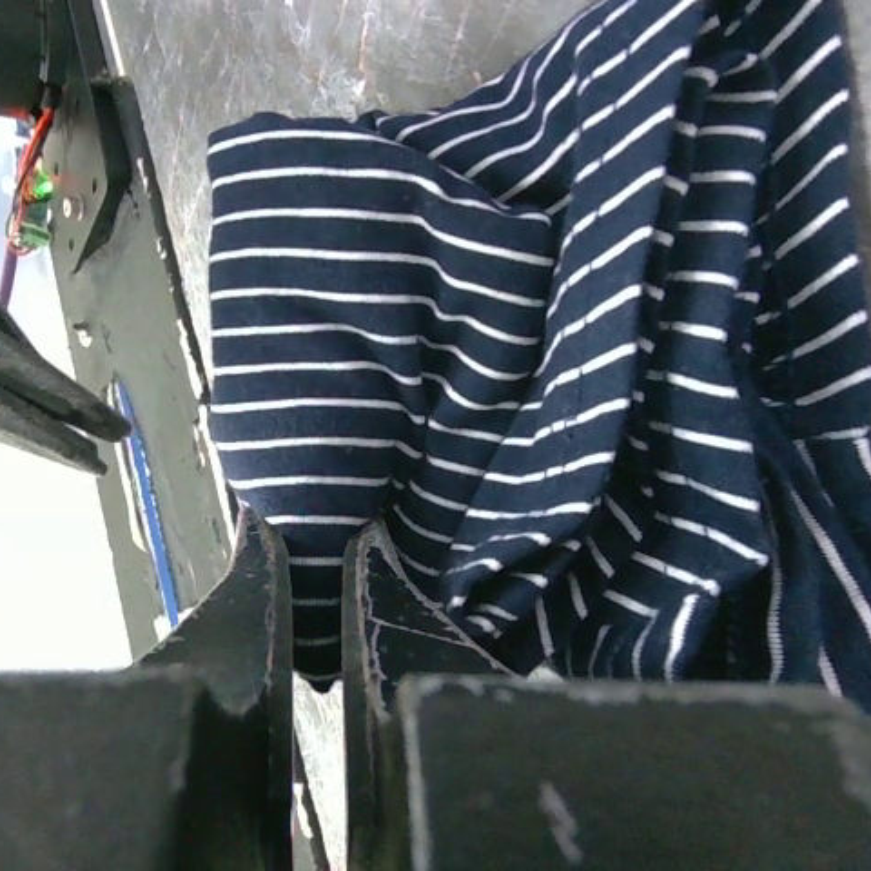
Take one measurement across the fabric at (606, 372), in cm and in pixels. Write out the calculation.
True size ≈ 9.2 cm
Edges: (213, 416), (869, 344)
Apparent size = sqrt((869 - 213)^2 + (416 - 344)^2) = 660 px
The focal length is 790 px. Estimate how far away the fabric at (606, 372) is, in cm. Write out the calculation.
Depth = focal length * true size / apparent size = 790 * 9.2 / 660 = 11.0 cm
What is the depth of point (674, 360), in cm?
10.5
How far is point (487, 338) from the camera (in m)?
0.12
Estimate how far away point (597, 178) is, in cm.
10.7
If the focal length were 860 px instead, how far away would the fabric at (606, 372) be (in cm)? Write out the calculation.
Depth = focal length * true size / apparent size = 860 * 9.2 / 660 = 12.0 cm
